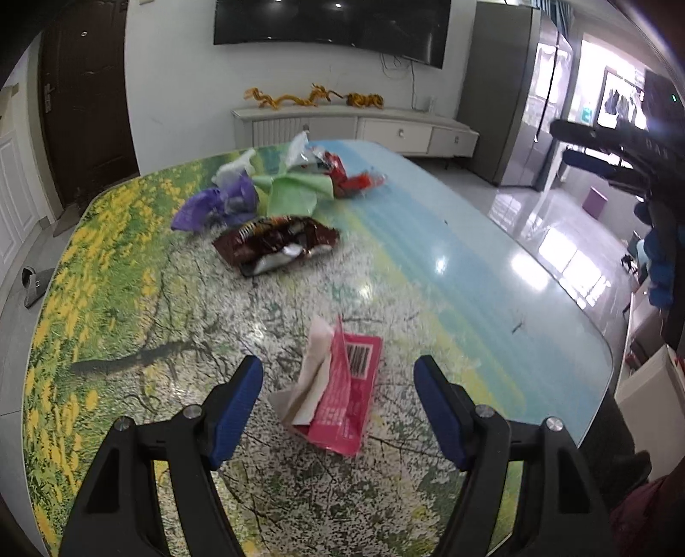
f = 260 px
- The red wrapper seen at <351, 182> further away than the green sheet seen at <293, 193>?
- Yes
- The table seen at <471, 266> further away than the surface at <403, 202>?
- No
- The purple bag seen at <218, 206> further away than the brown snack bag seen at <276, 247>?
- Yes
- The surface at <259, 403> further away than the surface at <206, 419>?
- Yes
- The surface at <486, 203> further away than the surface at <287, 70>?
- Yes
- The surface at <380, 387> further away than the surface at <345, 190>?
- No
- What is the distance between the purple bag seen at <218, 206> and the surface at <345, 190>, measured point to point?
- 14.4 centimeters
